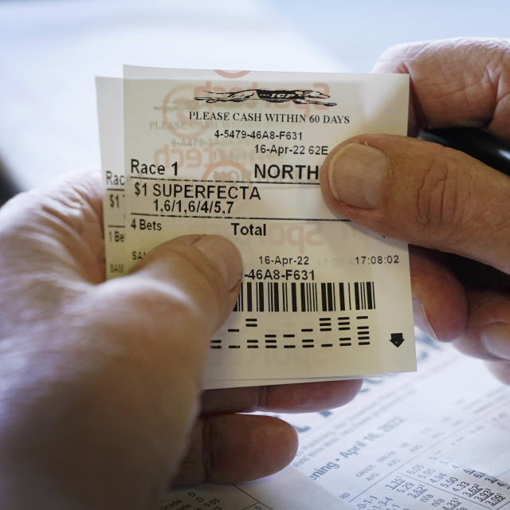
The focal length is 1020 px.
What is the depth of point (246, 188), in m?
0.310
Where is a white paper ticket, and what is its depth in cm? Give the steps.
Pixel: (264, 212)
Edges: (151, 68), (383, 372)
Size in the image = √((383 - 151)² + (372 - 68)²) = 382 px
Physical size ≈ 11.6 cm
Depth = focal length × physical size / size in the image = 1020 × 11.6 / 382 = 31.0 cm
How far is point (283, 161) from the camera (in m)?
0.310
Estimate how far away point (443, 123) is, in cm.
34.8
